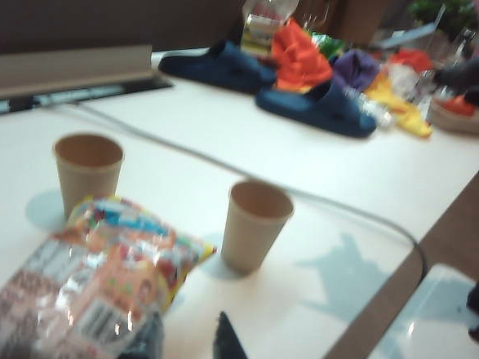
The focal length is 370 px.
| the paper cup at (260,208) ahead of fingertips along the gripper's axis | 0.315 m. |
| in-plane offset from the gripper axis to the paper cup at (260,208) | Right by 0.050 m, down by 0.174 m. |
